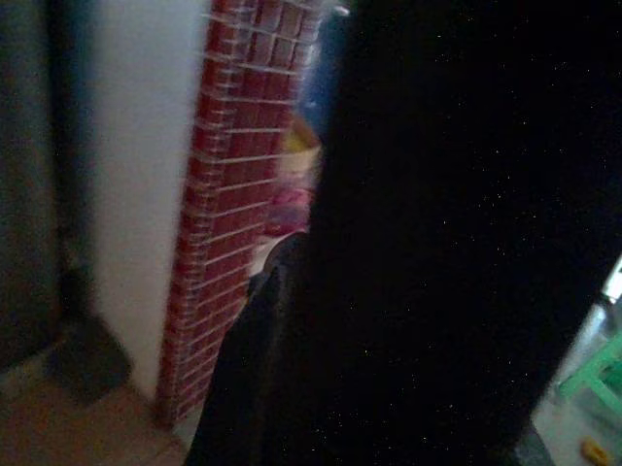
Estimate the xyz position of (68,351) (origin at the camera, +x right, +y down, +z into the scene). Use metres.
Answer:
(-0.563, 0.284, 0.924)

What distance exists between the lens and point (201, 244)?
0.648m

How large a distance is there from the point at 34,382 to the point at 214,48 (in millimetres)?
849

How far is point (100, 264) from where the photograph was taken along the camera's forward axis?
0.908 metres

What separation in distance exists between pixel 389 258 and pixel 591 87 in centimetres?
3.4

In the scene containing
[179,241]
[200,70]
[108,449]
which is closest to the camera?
[200,70]

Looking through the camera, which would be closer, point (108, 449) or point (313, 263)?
point (313, 263)

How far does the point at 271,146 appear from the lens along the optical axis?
2.197 ft

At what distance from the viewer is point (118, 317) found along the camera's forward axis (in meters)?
0.916

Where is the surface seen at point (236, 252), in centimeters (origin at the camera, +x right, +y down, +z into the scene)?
(-13.8, 4.3, 74.4)

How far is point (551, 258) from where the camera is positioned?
0.058 meters

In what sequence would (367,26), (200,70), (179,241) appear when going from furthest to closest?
1. (179,241)
2. (200,70)
3. (367,26)

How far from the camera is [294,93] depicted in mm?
648

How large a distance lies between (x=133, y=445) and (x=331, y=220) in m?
0.975

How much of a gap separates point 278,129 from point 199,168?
154 mm

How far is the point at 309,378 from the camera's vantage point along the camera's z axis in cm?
6.0

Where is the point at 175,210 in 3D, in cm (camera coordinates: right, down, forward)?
(-22.4, -3.3, 65.9)

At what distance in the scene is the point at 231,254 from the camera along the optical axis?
28.95 inches

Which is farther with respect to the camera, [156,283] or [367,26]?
[156,283]

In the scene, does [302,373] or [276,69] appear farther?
[276,69]

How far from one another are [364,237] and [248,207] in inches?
25.69

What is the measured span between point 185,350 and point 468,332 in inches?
31.02

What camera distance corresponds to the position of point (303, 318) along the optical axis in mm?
60
